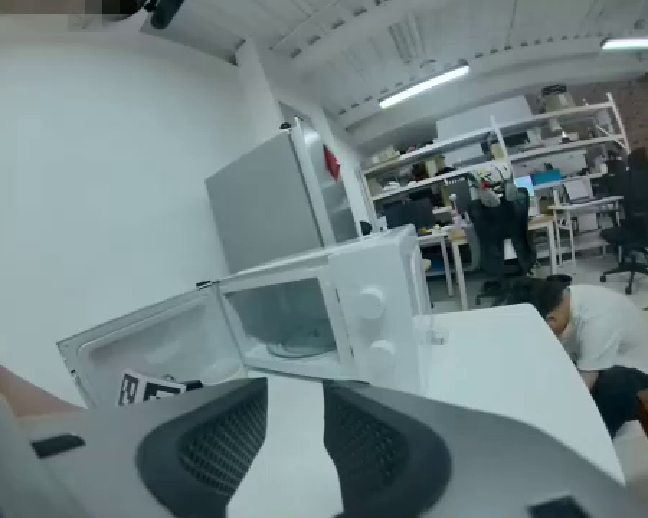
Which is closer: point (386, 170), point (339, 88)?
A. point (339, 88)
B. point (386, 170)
A
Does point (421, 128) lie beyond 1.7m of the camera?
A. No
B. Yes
B
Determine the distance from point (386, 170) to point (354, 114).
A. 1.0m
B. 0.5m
A
